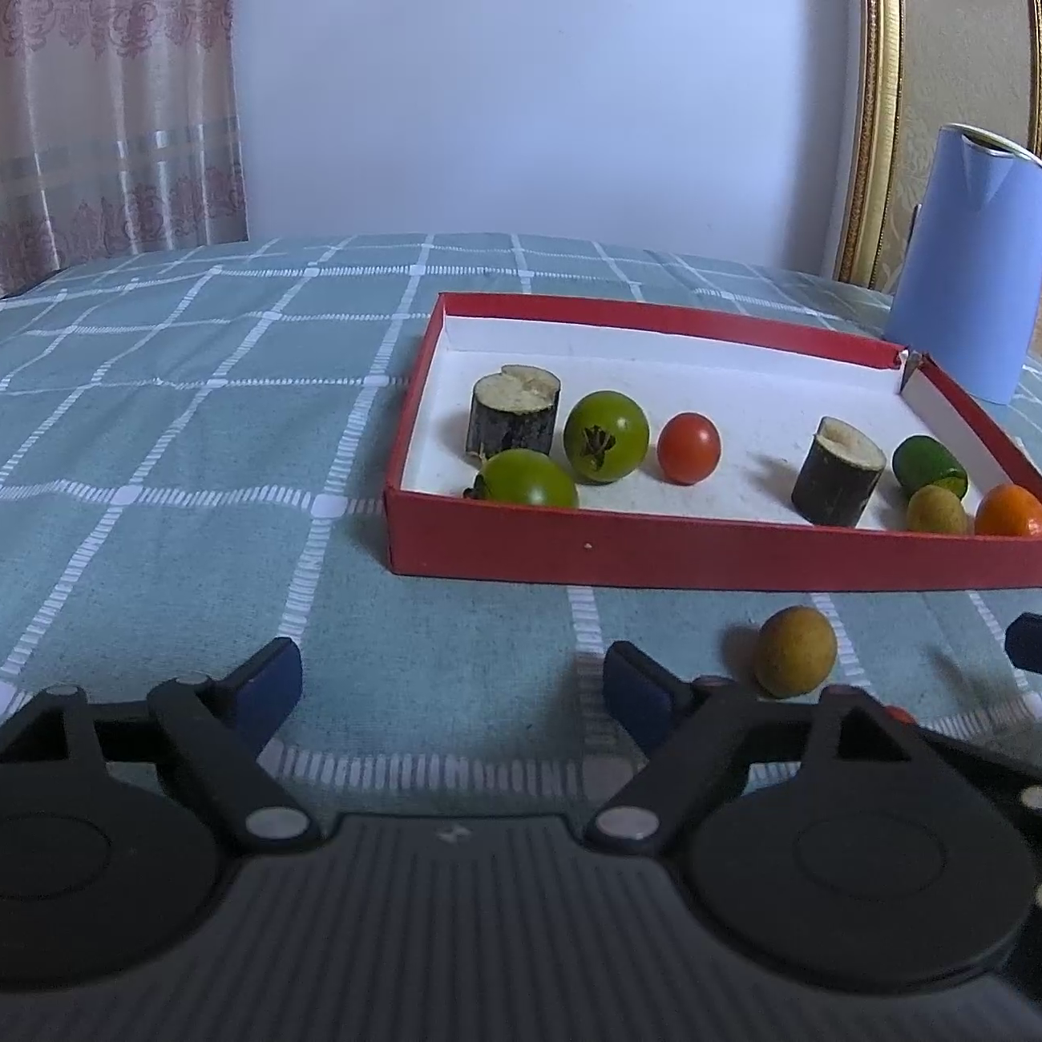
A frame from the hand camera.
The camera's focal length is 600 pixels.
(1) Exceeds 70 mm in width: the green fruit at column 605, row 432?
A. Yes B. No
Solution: B. No
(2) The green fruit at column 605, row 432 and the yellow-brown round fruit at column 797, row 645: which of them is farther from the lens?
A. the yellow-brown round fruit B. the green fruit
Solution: B. the green fruit
